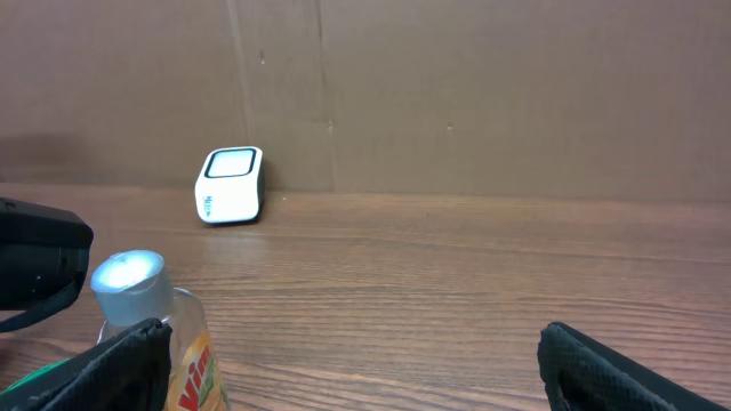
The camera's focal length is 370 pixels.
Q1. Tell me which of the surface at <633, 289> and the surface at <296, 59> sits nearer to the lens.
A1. The surface at <633, 289>.

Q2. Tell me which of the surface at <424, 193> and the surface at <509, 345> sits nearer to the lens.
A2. The surface at <509, 345>.

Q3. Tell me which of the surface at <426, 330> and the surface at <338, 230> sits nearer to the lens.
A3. The surface at <426, 330>.

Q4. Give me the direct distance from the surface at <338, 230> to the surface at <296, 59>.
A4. 27.5cm.

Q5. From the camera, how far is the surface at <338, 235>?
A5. 51.8cm.

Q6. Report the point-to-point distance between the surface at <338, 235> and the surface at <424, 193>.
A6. 19.1cm.

